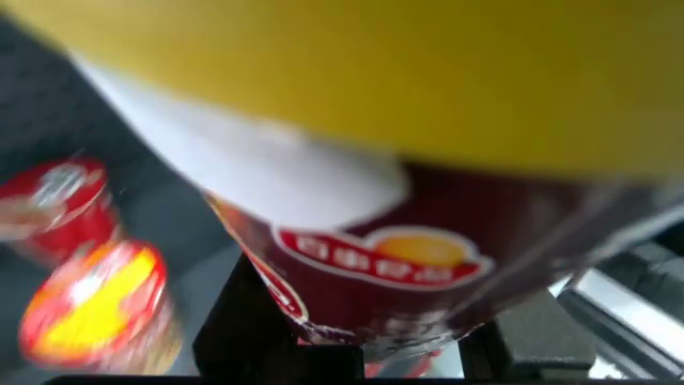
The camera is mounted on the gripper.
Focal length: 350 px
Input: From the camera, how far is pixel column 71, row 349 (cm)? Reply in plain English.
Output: In camera coordinates, pixel column 71, row 349 has a depth of 22.1 cm.
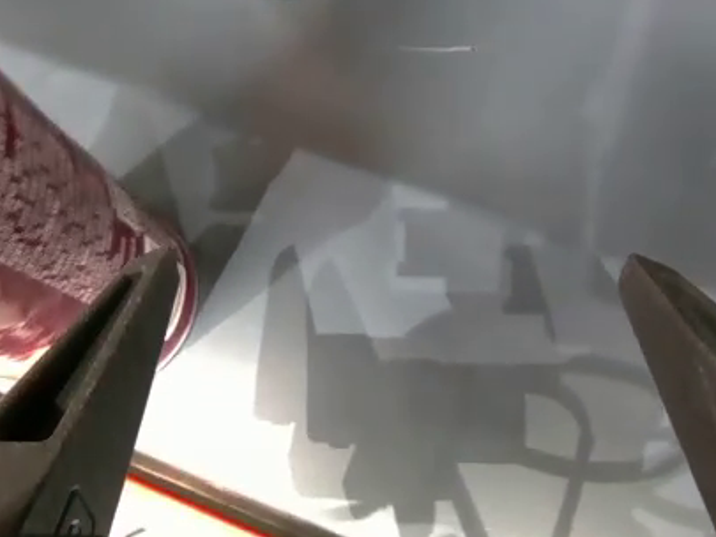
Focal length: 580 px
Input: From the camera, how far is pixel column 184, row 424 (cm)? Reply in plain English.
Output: In camera coordinates, pixel column 184, row 424 has a depth of 19.7 cm.
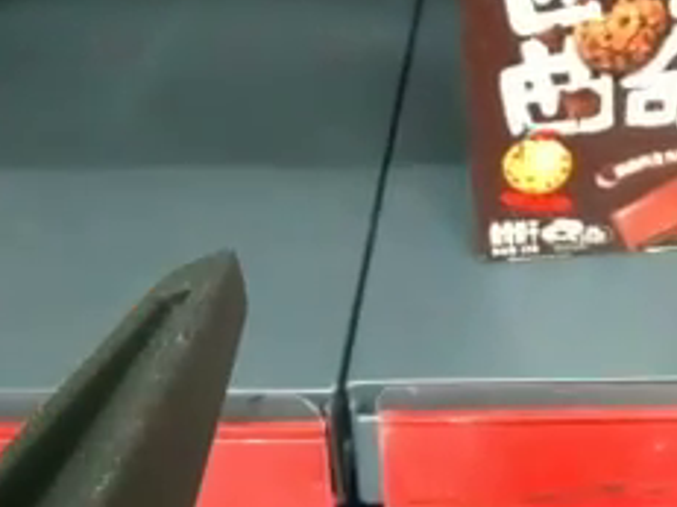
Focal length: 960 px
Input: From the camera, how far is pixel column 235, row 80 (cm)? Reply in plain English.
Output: In camera coordinates, pixel column 235, row 80 has a depth of 43.6 cm.
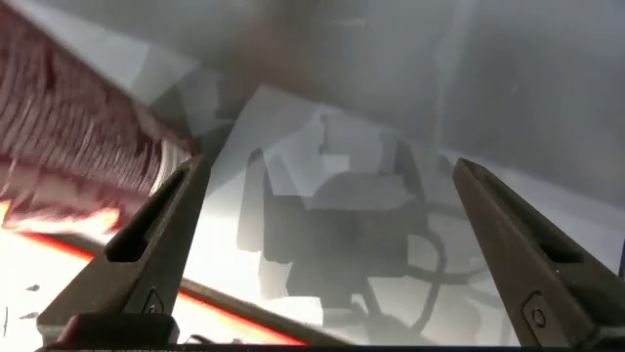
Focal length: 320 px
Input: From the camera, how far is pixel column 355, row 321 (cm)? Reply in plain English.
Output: In camera coordinates, pixel column 355, row 321 has a depth of 16.8 cm.
